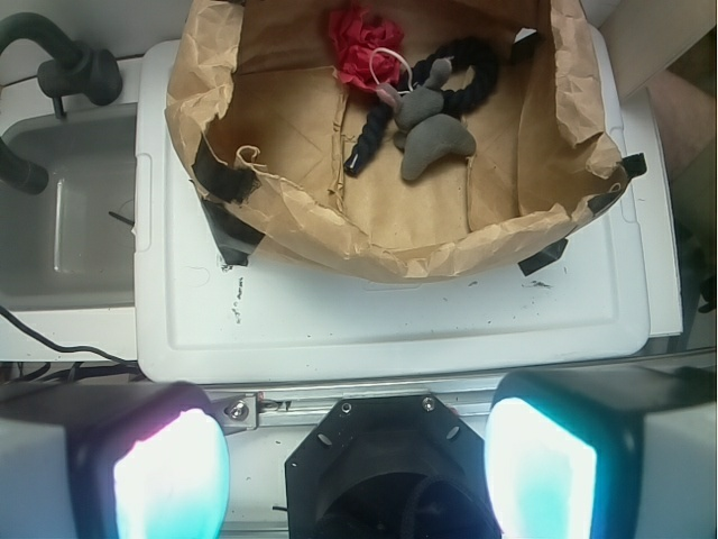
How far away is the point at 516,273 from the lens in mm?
292

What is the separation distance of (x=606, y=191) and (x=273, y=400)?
256 mm

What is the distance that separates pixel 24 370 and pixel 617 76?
1.958ft

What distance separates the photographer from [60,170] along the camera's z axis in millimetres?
374

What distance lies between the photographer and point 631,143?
301 mm

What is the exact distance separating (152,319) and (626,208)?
40.4 centimetres

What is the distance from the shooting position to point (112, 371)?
30.8 centimetres

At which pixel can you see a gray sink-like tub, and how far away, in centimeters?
(67,213), 38.1 centimeters

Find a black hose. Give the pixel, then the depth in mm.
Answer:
(44, 63), 281 mm

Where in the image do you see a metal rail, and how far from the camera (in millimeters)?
(325, 393), 286 millimeters

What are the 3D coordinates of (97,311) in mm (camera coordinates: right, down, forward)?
(-215, 32, 315)

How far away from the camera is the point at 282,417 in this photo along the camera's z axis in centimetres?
28.6

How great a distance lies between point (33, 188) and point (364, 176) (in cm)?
25.0

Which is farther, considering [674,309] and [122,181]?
[122,181]

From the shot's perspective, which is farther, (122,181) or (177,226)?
(122,181)

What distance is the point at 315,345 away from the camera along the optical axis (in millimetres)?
290

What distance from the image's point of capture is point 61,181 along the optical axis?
0.379 meters

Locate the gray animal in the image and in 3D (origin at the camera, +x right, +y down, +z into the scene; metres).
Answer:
(432, 122), at (0.068, -0.113, 0.273)

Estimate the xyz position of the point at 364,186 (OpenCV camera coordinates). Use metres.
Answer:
(0.019, -0.072, 0.301)

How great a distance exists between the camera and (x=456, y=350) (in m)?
0.286

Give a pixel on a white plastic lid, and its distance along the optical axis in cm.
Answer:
(393, 319), 29.0 cm

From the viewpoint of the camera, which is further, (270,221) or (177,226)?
(177,226)
